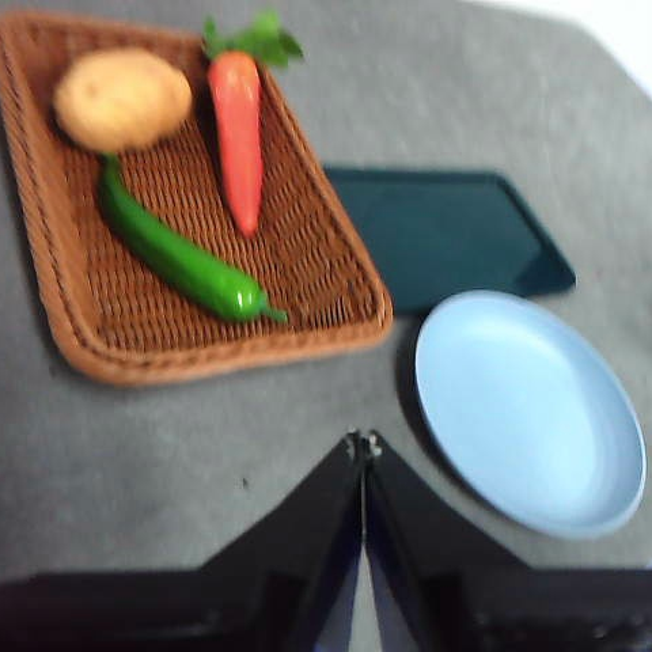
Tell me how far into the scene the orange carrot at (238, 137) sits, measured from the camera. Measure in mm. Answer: 448 millimetres
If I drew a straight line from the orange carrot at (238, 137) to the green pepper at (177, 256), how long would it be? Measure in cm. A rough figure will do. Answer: 13 centimetres
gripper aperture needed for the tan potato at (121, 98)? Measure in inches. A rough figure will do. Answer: 4 inches
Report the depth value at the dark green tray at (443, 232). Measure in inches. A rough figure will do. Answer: 22 inches
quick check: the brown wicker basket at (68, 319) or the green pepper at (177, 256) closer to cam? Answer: the brown wicker basket
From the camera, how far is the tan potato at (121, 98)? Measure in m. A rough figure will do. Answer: 0.40 metres
